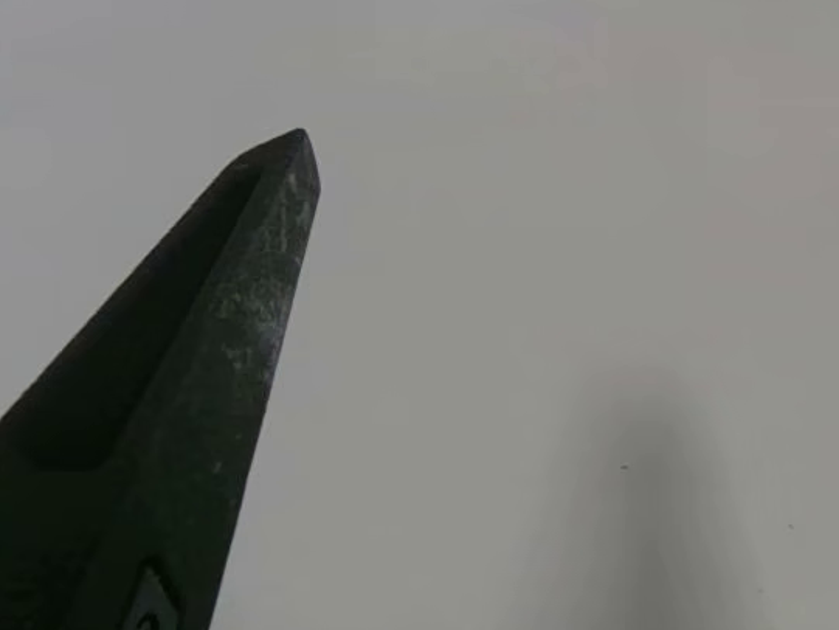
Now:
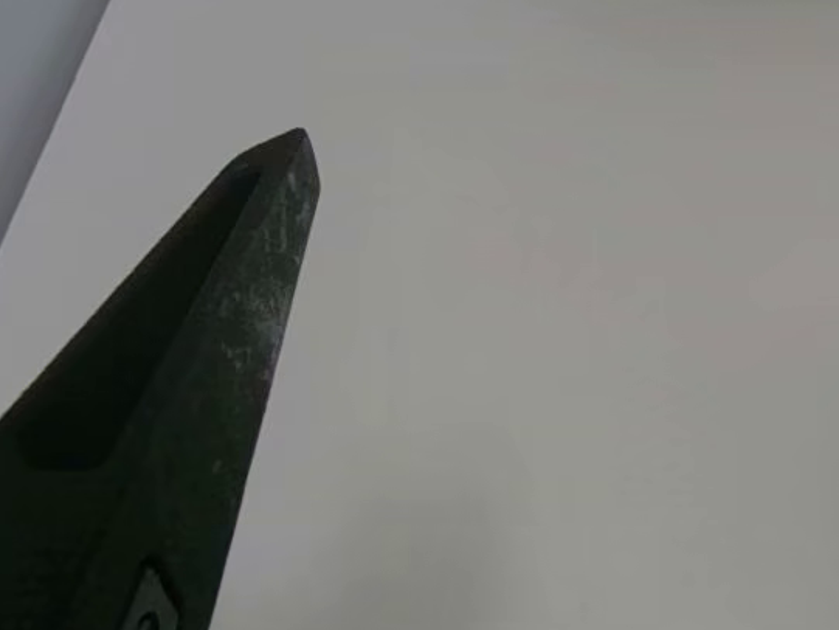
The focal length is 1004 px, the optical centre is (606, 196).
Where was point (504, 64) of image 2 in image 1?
out of view
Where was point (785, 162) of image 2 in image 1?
out of view
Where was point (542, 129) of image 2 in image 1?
out of view
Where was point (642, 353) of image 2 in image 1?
[723, 159]
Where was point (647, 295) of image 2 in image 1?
[729, 100]
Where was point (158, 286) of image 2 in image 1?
on the gripper
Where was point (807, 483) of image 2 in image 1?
out of view
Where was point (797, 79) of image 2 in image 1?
out of view
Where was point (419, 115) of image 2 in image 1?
out of view
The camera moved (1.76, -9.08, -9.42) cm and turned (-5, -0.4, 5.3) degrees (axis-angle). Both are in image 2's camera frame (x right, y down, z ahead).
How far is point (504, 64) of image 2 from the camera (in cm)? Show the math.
Match in image 1: out of view, so can't triangulate
Depth ~ 45.3 cm
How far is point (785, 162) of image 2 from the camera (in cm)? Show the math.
Match in image 1: out of view, so can't triangulate
Depth ~ 41.2 cm
